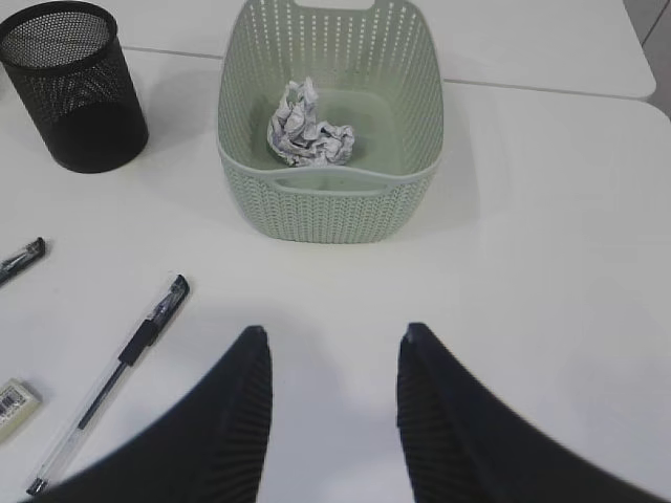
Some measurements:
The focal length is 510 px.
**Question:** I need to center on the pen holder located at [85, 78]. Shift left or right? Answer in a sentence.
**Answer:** The pen holder lies to the gripper's left.

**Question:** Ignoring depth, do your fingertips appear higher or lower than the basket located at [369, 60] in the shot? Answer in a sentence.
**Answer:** The fingertips are lower in the shot.

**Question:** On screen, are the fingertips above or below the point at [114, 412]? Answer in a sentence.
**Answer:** The fingertips appear above the point at [114, 412] in the picture.

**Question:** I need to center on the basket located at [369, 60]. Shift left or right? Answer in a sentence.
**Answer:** The basket located at [369, 60] lies to the gripper's right.

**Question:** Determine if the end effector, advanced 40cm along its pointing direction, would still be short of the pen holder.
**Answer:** No.

